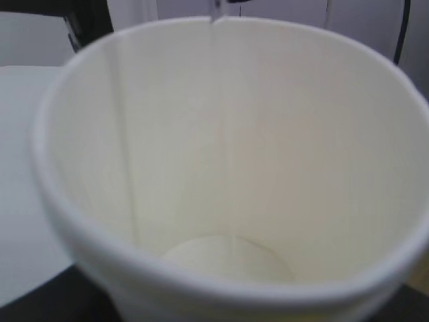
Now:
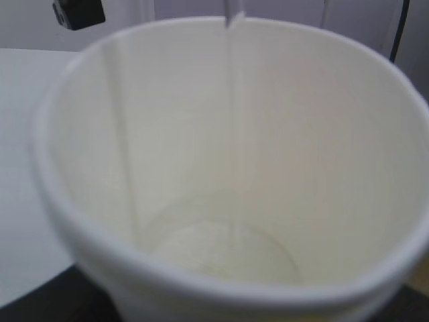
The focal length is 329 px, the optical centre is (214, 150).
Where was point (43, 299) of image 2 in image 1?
on the gripper
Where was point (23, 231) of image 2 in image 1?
[35, 246]
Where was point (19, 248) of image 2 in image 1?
[31, 263]
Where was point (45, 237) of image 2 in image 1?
[56, 251]
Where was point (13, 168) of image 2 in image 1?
[23, 183]
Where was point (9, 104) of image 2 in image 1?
[18, 120]
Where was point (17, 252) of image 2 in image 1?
[29, 267]
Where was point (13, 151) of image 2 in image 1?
[24, 166]
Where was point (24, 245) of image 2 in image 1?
[36, 260]
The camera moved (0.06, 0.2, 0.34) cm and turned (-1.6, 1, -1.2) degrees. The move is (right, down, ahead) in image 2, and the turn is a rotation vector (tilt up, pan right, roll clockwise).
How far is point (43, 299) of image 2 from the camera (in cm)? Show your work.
Same point in image 1: it moves with the camera, so can't triangulate
Estimated depth ≈ 6.9 cm
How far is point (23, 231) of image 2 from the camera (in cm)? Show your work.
Same point in image 1: (35, 246)
Lens distortion: small
With the camera's turn undone = (35, 246) rotated by (1.6, -1, 1.2) degrees = (27, 233)
Disparity in x = 27 - 23 = 4 px, too small to triangulate
Estimated depth ≈ 26.0 cm
